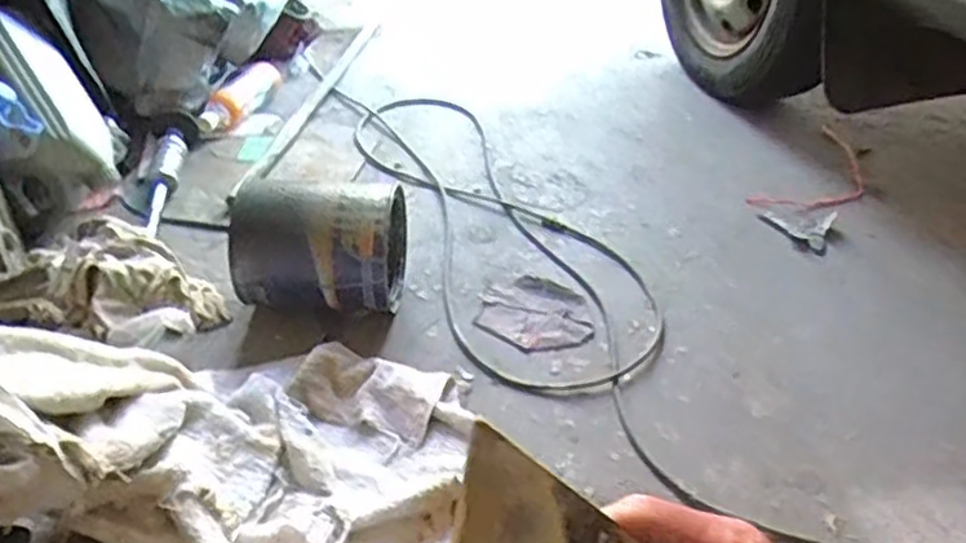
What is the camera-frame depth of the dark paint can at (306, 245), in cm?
101.8
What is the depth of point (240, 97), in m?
1.428
